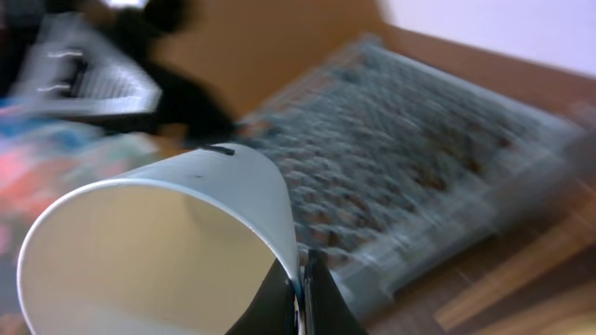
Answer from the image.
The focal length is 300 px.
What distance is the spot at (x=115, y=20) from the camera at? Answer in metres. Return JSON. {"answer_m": 0.21}
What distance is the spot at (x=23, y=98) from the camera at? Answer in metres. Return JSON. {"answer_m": 0.18}
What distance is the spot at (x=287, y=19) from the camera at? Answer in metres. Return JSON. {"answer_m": 0.82}
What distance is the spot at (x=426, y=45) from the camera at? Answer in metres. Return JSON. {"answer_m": 0.74}
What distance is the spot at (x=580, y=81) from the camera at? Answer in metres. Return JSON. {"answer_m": 0.46}
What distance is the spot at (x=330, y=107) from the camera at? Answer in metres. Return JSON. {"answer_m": 0.72}
